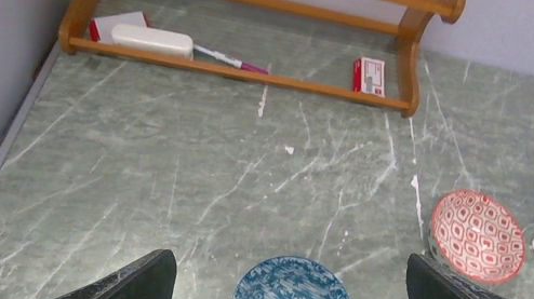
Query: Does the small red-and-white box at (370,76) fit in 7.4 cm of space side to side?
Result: yes
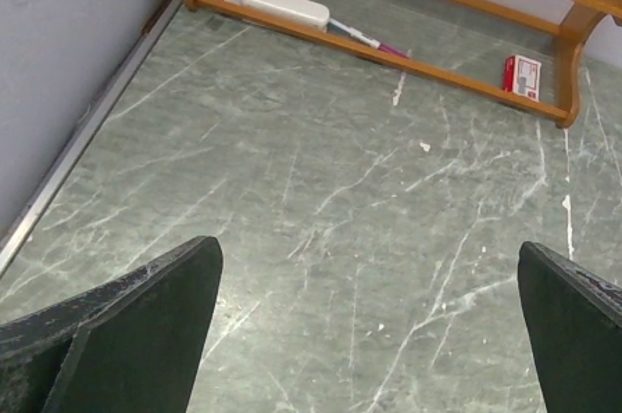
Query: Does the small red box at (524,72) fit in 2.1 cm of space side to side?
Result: no
